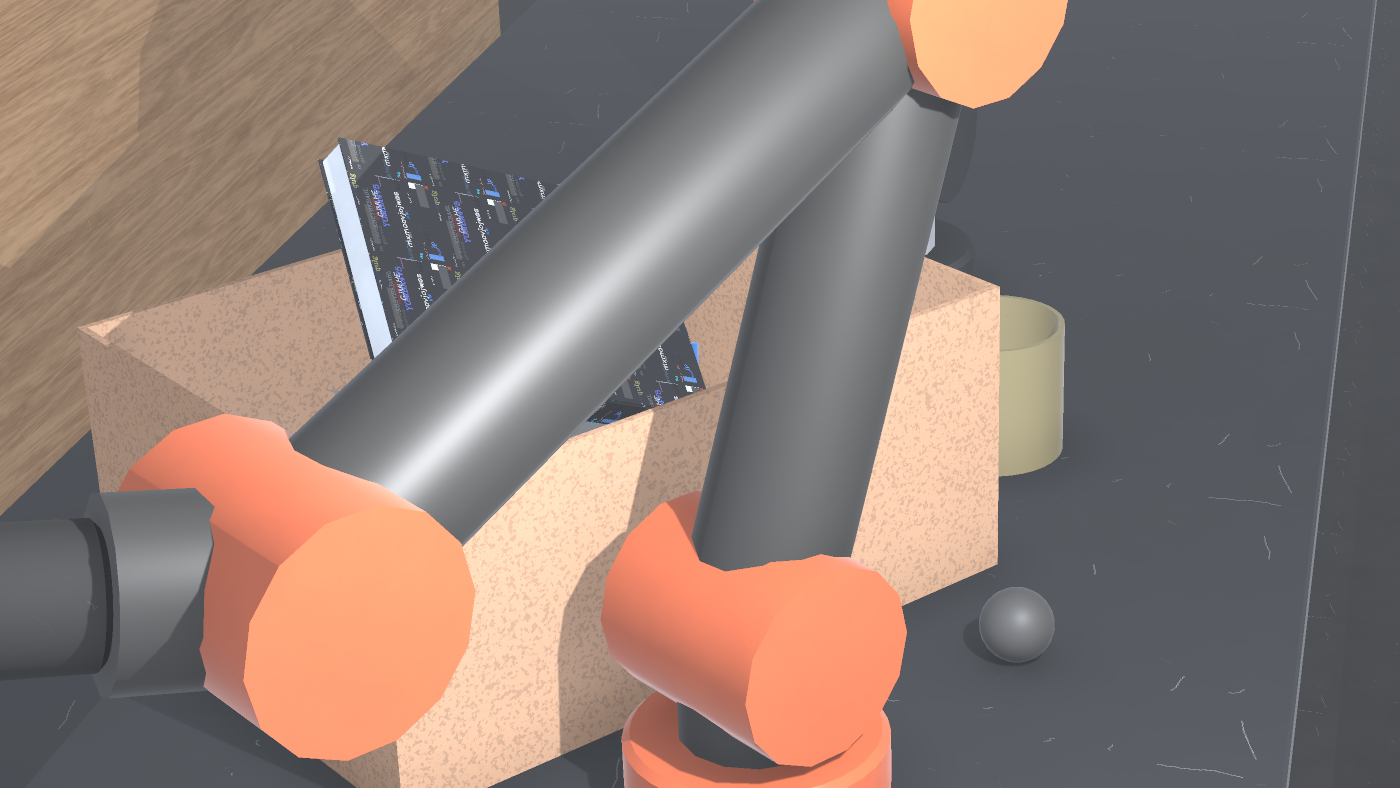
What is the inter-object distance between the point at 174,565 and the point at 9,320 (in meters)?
1.027

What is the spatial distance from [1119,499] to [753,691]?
1.456 feet

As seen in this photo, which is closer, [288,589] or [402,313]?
[288,589]

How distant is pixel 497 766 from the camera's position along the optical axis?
4.547ft

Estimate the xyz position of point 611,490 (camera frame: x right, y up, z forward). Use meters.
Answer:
(-0.044, -0.048, 1.377)

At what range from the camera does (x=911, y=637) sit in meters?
1.507

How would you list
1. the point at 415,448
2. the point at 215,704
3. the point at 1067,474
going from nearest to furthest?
the point at 415,448 < the point at 215,704 < the point at 1067,474

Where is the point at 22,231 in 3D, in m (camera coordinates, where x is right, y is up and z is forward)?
(-0.485, 0.116, 1.992)

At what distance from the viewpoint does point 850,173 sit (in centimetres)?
125.5

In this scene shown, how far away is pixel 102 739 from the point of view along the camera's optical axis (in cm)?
144.1

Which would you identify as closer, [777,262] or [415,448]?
[415,448]

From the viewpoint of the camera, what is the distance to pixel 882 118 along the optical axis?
123.9cm

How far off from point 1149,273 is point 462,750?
0.784 m

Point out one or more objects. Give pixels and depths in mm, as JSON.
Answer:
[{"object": "ball", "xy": [1016, 624], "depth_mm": 1456}]

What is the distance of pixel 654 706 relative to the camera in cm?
138.3

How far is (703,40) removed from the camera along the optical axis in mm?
2507

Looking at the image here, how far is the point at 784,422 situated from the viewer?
4.201ft

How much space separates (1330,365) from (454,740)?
28.36 inches
